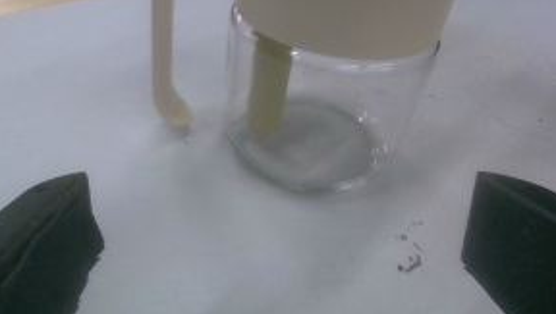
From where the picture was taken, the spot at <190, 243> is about 155 millimeters away.
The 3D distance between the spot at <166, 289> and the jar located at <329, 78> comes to 92 millimeters.
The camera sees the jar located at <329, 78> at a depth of 149 millimeters.
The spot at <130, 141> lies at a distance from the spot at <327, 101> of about 96 millimeters.
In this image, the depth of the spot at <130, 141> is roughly 192 millimeters.
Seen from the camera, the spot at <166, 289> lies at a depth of 139 millimeters.
